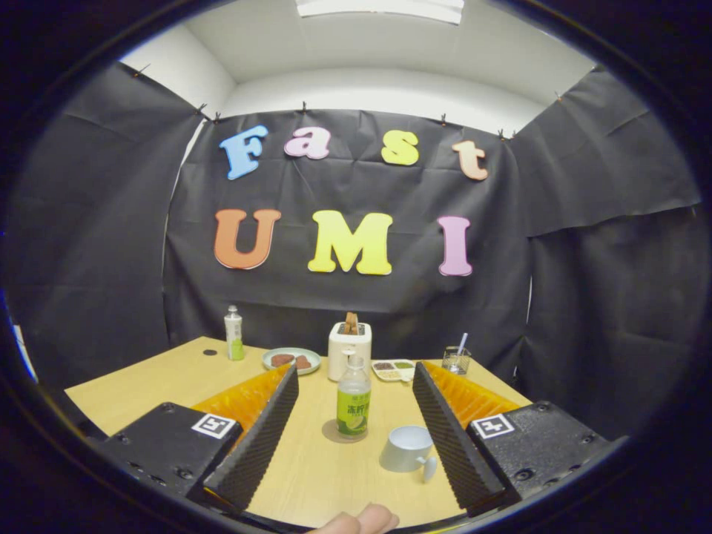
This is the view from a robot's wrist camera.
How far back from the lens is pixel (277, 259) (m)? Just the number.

0.951

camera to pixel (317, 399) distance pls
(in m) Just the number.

0.508

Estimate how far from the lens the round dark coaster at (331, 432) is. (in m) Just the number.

0.365

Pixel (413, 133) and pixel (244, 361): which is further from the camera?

pixel (413, 133)

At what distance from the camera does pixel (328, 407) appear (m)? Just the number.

0.470

